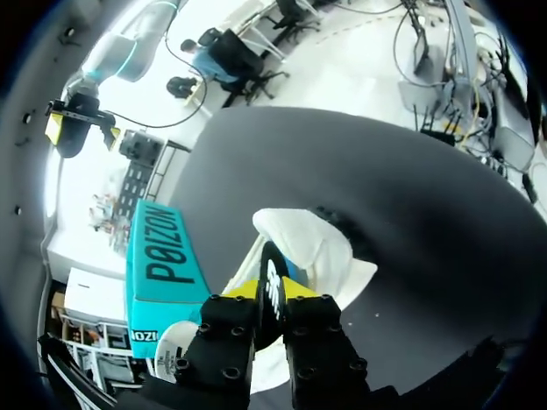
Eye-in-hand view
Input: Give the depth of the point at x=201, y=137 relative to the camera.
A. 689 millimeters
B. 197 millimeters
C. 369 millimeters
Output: A
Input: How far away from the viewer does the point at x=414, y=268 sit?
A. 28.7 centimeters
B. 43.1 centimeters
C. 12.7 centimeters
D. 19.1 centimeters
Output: C
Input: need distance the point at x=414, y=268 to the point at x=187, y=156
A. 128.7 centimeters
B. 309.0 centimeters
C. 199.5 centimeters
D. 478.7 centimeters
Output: B
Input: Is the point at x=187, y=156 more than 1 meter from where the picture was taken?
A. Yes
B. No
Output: A
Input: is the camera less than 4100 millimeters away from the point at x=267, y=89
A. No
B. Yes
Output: B
